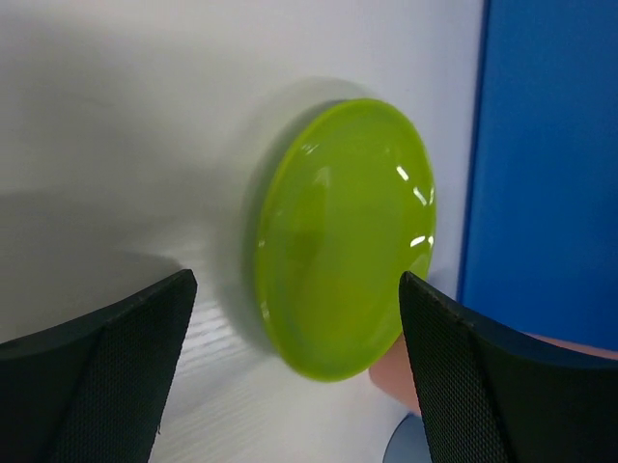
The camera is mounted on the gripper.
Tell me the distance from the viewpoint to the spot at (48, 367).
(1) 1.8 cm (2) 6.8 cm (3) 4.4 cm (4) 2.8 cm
2
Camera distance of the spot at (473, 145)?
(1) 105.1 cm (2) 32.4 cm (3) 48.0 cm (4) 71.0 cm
2
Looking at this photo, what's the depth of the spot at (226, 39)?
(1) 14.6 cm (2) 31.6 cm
1
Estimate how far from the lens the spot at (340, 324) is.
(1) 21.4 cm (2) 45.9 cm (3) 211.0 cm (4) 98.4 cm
1
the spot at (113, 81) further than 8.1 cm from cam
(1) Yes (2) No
1
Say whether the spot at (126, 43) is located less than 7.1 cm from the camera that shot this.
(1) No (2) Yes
1
